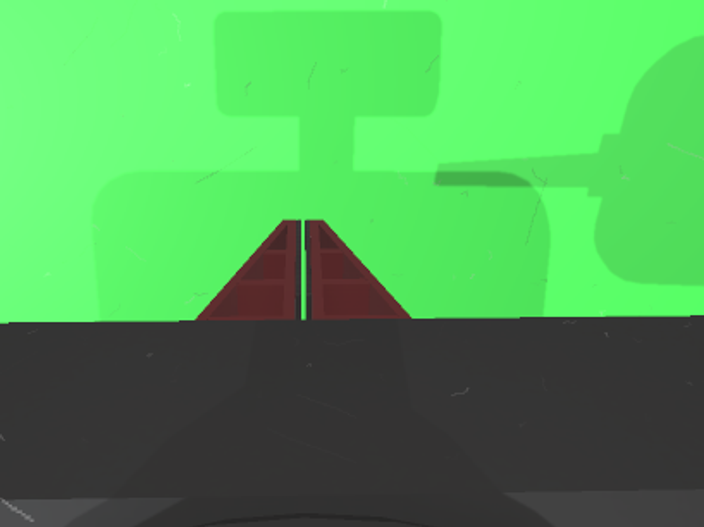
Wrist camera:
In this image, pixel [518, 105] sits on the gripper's right.
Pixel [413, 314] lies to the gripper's right.
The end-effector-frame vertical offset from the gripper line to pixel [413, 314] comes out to 4.2 cm down.
